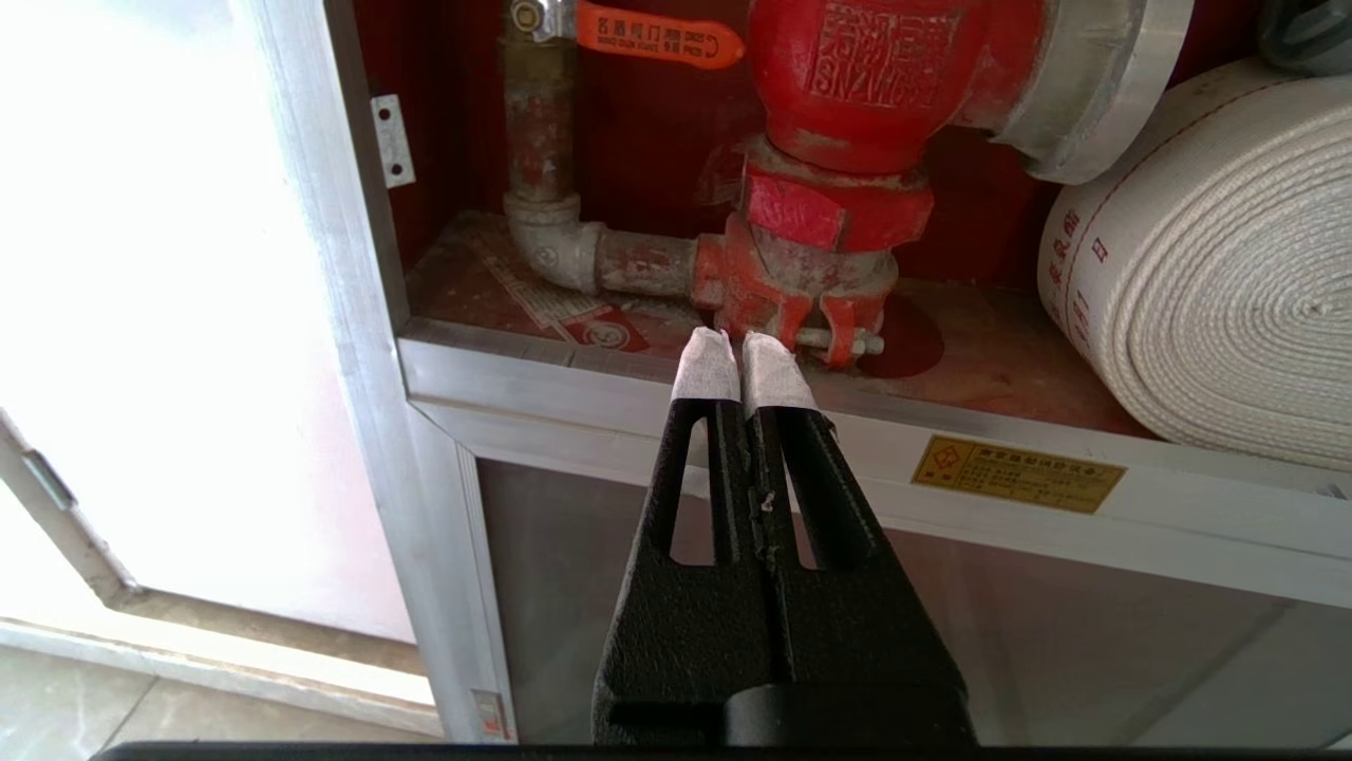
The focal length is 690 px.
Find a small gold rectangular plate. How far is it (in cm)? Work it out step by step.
Location: (1017, 474)
Edge pixels: (921, 458), (1110, 491)
Apparent size = sqrt((1110 - 921)^2 + (491 - 458)^2) = 192 px
Real size: about 9.3 cm
Depth = focal length * real size / apparent size = 690 * 9.3 / 192 = 33.4 cm
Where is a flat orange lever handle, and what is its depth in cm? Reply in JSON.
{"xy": [655, 37], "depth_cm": 28.1}
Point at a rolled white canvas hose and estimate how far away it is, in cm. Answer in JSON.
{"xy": [1215, 285], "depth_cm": 29.9}
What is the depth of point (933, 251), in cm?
44.3
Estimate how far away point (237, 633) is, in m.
1.023
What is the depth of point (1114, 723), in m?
0.462
